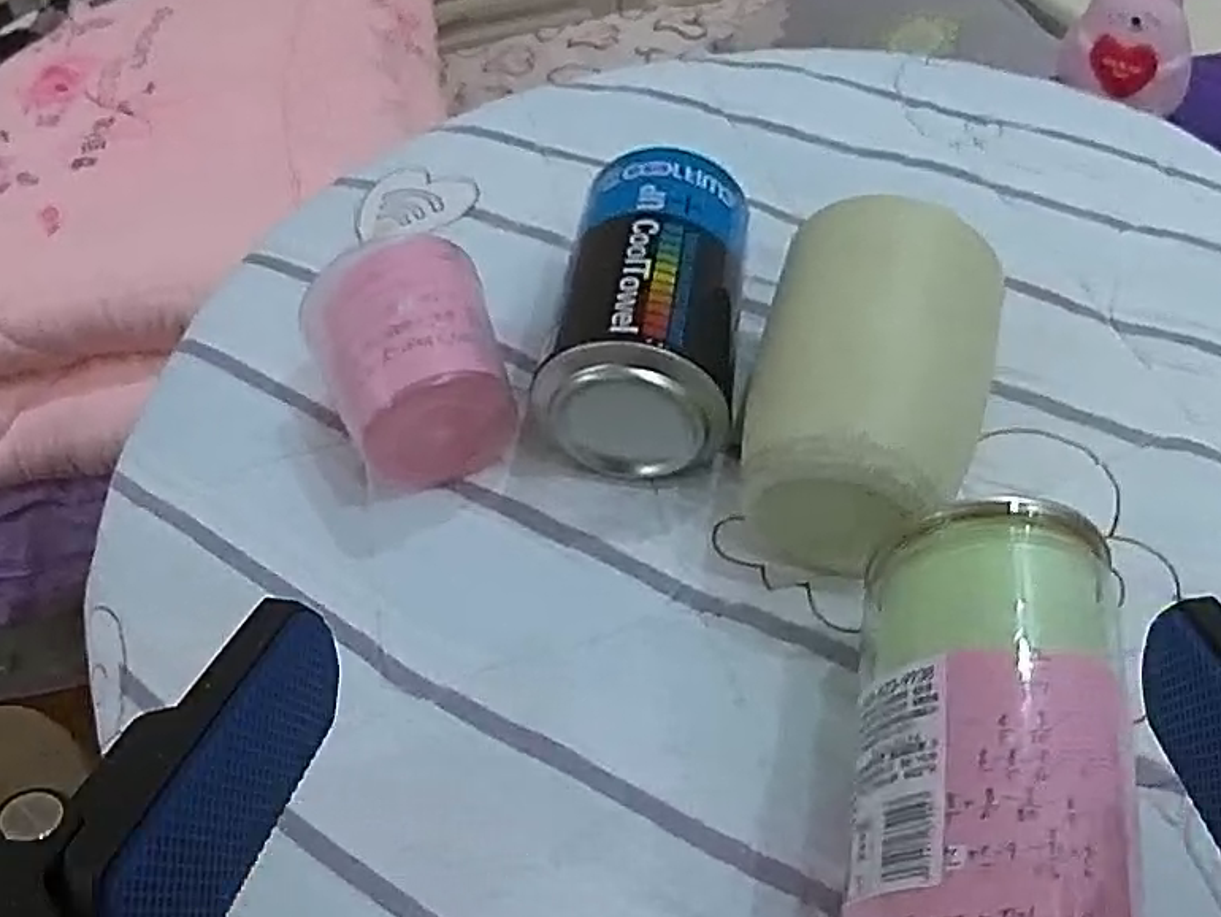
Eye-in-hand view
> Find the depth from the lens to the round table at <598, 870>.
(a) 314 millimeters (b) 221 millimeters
(b)
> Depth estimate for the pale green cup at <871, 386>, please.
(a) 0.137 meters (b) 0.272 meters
(b)
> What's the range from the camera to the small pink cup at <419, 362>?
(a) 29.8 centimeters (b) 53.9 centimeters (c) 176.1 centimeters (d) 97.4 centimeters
(a)
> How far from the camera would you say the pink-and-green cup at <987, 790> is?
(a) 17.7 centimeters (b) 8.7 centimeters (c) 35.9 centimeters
(a)
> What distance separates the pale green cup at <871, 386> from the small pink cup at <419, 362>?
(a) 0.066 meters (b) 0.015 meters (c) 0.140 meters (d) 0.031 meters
(c)
